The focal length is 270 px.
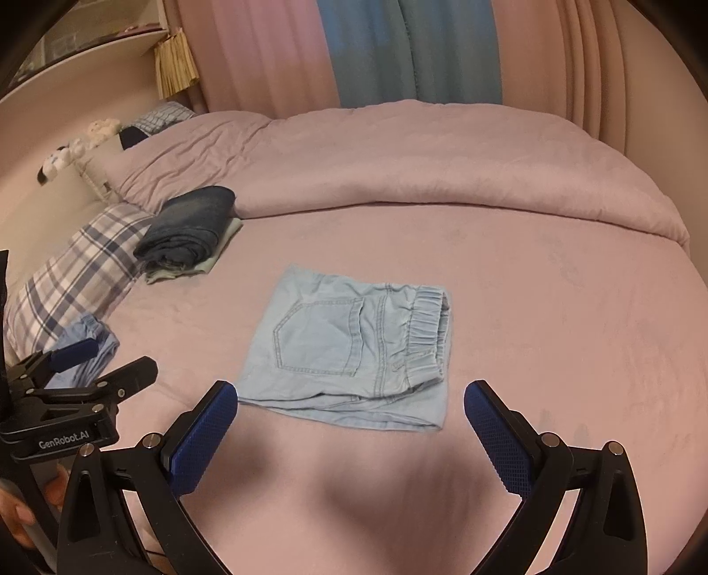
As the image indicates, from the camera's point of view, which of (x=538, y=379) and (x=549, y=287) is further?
(x=549, y=287)

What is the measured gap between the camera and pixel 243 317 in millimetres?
358

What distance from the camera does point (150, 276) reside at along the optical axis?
1.600 feet

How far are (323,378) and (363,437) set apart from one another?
66 millimetres

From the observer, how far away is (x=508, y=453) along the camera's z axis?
2.63 inches

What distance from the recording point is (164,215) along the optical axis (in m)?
0.473

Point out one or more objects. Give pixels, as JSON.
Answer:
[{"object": "plaid pillow", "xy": [75, 274]}, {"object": "blue jeans", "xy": [105, 348]}]

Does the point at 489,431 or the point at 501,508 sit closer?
the point at 489,431

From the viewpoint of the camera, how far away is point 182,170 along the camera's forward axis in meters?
0.677

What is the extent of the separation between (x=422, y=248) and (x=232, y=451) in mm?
348

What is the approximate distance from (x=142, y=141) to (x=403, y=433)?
3.552 feet

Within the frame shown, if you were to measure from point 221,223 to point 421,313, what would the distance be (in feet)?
1.441

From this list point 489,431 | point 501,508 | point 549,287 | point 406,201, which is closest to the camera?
point 489,431

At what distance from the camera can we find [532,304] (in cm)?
25.7

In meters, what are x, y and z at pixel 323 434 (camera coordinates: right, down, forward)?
(-0.025, 0.123, 0.226)

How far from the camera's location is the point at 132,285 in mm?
514

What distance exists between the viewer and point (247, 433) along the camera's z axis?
0.773ft

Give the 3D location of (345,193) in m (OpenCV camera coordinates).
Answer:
(-0.010, -0.201, 0.489)
